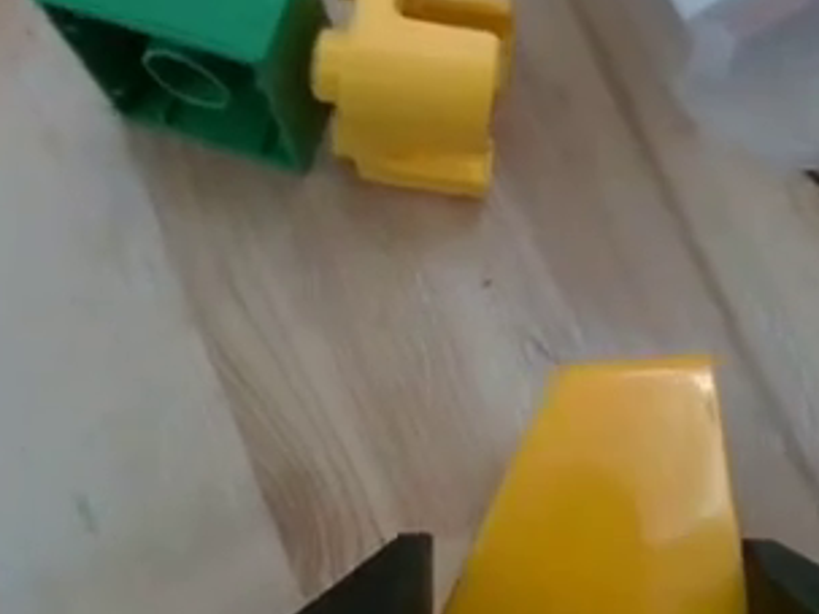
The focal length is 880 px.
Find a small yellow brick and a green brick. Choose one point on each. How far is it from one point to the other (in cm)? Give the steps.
Small yellow brick: at (412, 55), depth ≈ 11.2 cm
Green brick: at (182, 25), depth ≈ 11.1 cm
Difference across the image ≈ 2.9 cm
Depth difference = 11.2 − 11.1 = 0.1 cm
Distance = √(difference across the image² + depth difference²) = √(2.9² + 0.1²) = 2.9 cm
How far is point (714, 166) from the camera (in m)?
0.144
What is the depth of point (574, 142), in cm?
14.4
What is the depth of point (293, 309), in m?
0.137
